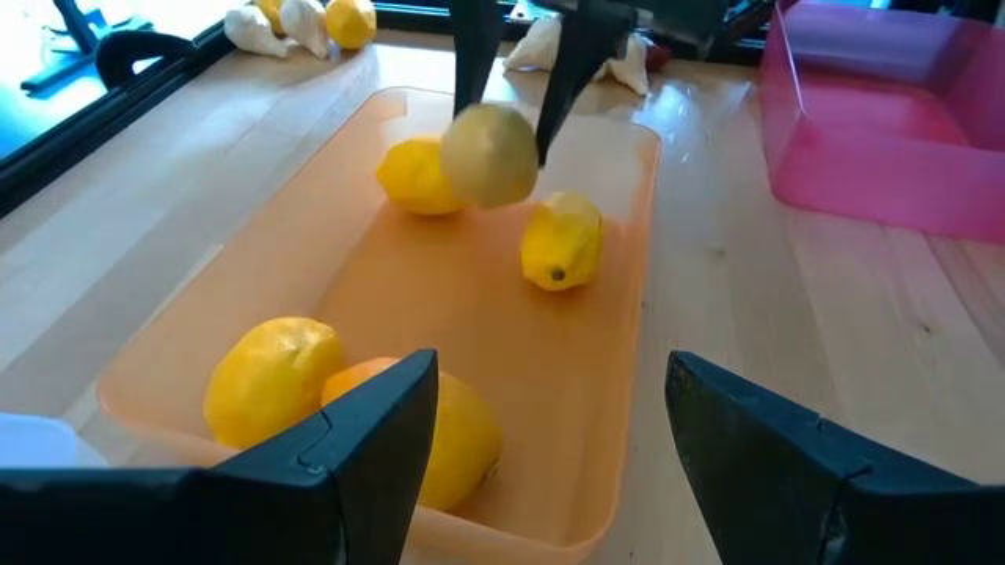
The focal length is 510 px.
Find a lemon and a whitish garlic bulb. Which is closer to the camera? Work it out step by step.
Lemon: pixel (274, 369), depth ≈ 20.0 cm
Whitish garlic bulb: pixel (245, 22), depth ≈ 50.0 cm
Comparison: 20.0 < 50.0
Answer: lemon
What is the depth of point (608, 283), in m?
0.306
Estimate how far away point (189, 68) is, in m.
0.477
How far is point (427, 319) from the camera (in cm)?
28.4
